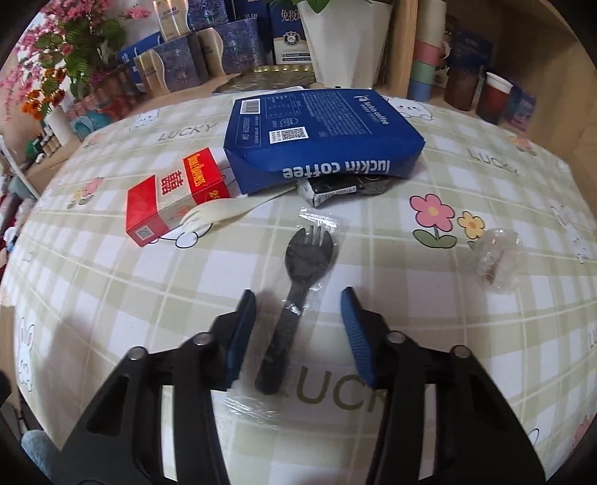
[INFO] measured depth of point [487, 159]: 20 centimeters
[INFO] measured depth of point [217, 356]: 7 centimeters
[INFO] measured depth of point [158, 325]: 12 centimeters
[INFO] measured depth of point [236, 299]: 13 centimeters
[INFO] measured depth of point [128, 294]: 13 centimeters
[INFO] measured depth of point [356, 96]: 19 centimeters
